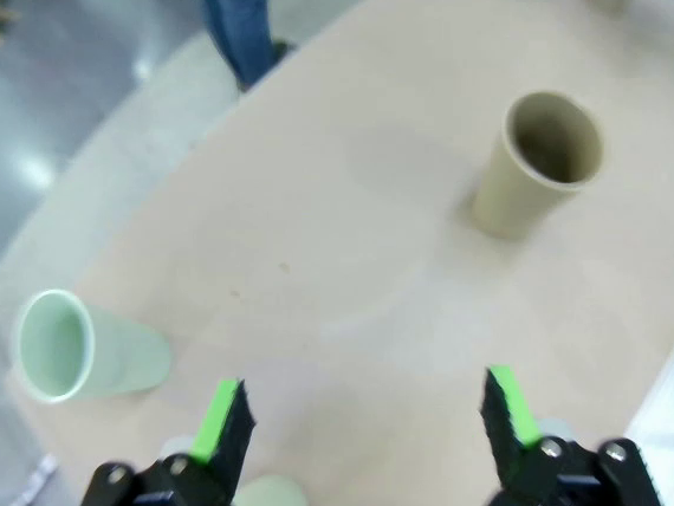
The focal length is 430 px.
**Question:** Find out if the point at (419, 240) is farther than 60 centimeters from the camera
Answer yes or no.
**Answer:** No.

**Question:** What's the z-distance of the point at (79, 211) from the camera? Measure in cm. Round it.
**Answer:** 153 centimeters or so.

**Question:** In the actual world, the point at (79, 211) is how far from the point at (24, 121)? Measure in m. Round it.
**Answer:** Just about 0.78 meters.

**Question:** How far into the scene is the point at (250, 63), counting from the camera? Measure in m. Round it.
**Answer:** Depth: 1.33 meters.

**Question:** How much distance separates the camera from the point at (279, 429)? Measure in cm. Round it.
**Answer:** 40 centimeters.

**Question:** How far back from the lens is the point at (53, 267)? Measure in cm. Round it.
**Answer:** It's about 147 centimeters away.

